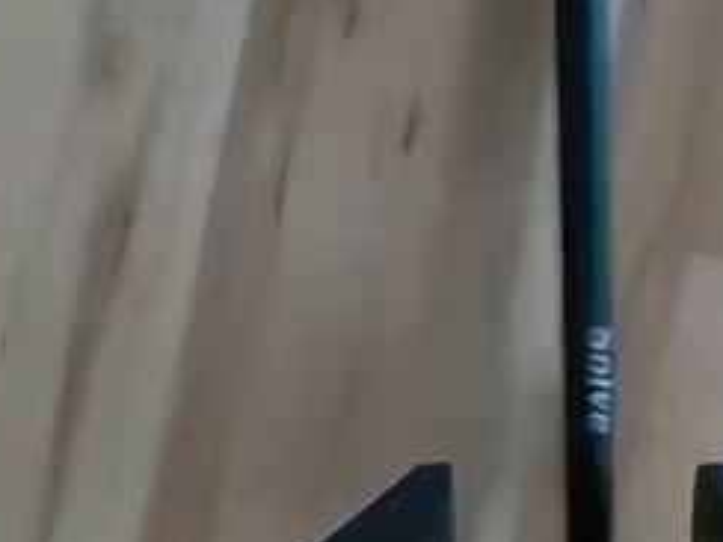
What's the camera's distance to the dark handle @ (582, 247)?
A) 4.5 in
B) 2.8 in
A
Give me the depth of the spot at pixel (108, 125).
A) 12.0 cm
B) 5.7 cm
A
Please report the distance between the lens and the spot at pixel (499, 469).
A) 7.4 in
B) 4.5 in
B
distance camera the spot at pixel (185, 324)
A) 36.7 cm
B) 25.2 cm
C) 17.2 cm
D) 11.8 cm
D
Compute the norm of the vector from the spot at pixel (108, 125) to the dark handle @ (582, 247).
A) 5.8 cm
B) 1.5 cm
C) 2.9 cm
A
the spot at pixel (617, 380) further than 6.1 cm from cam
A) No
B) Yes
B
